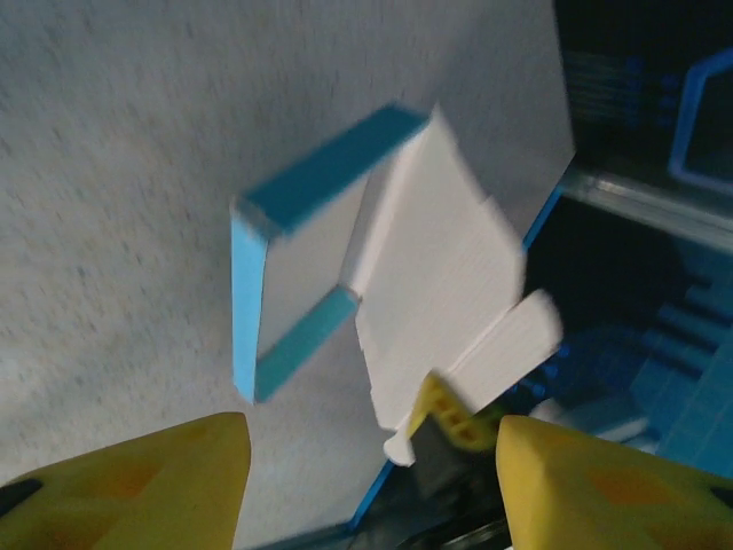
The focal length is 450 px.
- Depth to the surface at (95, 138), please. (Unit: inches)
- Roughly 8.8 inches
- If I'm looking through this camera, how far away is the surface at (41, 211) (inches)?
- Roughly 8.7 inches
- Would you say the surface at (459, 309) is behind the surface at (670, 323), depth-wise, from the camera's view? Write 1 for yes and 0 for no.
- 0
